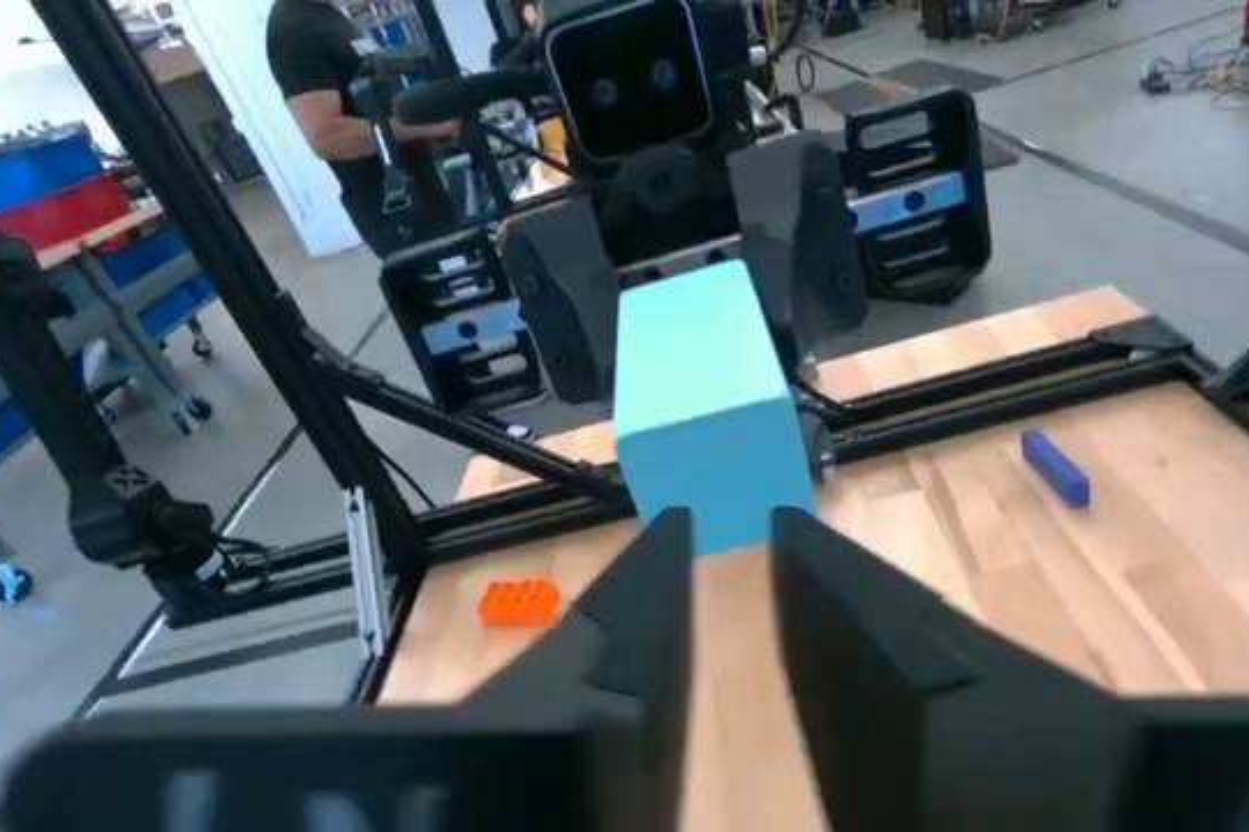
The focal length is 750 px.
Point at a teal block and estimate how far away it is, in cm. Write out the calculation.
Pixel: (711, 451)
Edges: (615, 439), (790, 388)
Span in the image = √((790 - 615)² + (439 - 388)²) = 182 px
Real span ≈ 2.9 cm
Depth = focal length × real span / span in the image = 750 × 2.9 / 182 = 12.0 cm
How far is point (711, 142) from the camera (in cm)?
25.0
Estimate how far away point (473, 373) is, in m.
0.258
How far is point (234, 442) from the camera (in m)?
3.403
